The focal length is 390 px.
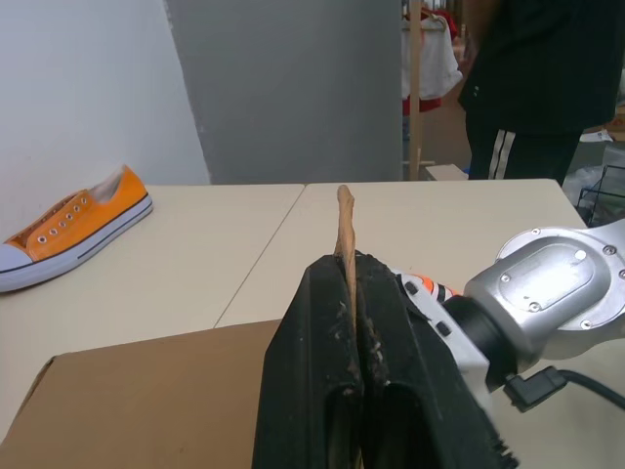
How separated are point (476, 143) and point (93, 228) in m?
0.853

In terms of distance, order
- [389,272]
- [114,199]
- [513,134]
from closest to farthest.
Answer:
[389,272]
[114,199]
[513,134]

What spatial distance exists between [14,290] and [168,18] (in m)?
0.652

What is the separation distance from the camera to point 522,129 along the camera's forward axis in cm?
88.6

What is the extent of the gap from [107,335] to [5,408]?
3.90 inches

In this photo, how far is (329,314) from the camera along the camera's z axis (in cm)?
6.6

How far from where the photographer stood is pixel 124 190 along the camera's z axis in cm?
60.7

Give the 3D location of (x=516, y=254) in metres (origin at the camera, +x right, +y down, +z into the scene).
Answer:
(0.105, 0.009, 0.198)

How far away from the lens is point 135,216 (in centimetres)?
59.9

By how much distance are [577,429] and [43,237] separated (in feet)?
1.920

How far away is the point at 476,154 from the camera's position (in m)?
0.962

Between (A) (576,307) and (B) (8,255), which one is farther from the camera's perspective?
(B) (8,255)

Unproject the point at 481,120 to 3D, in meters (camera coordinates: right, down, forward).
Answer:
(0.406, -0.279, 0.923)

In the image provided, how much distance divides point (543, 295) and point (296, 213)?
0.414 metres

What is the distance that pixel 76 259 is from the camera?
1.657 feet

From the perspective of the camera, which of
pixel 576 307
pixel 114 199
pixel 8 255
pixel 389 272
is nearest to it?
pixel 389 272

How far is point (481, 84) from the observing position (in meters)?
0.900

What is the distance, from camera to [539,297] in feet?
0.591

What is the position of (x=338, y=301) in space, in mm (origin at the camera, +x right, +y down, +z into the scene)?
(4, 12, 69)

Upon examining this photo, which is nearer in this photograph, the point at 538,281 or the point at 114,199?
the point at 538,281

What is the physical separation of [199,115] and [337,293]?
0.960 meters

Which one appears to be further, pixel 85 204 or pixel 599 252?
pixel 85 204

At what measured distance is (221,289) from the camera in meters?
0.432
